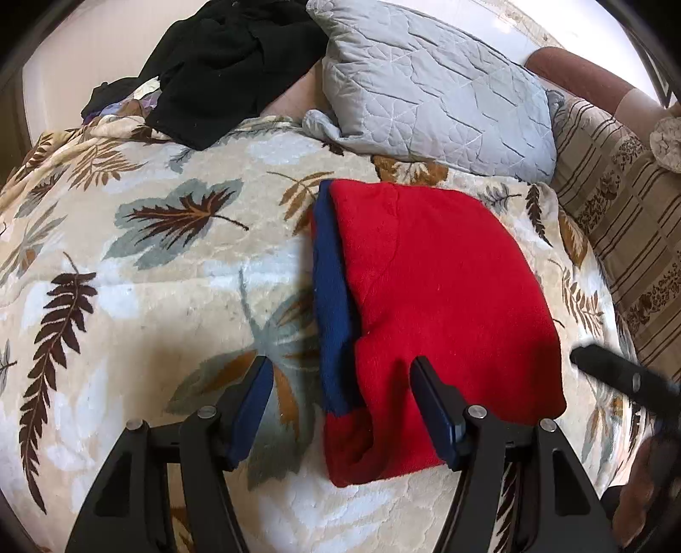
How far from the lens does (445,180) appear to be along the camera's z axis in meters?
0.351

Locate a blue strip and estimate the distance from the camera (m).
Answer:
(334, 306), 0.154 m

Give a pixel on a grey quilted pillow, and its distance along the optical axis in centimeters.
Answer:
(434,85), 30.3 centimeters

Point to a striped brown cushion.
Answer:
(617, 221)

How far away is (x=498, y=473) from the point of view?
0.148 feet

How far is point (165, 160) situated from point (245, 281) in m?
0.256

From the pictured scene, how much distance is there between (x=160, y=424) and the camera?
119mm

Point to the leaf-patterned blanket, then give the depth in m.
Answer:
[149,264], 0.179 m

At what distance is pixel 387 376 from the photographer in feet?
0.391

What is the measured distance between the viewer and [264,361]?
11.2 centimetres

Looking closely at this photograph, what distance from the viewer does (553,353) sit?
15.5 centimetres

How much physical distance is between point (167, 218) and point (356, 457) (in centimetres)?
25.9

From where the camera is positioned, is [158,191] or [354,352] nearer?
[354,352]

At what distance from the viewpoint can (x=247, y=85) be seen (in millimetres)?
314

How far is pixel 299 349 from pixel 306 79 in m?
0.470

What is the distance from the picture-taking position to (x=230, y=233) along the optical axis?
21.9cm

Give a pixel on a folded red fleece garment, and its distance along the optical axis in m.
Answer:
(439, 306), 0.157 m

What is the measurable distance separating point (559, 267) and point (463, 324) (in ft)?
0.960

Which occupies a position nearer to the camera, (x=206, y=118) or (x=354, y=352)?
(x=354, y=352)

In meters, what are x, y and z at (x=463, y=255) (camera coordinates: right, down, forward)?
(0.100, -0.031, 0.193)

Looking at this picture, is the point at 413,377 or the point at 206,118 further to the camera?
the point at 206,118

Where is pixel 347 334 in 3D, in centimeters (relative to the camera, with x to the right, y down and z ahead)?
(0.5, 2.3, 14.3)
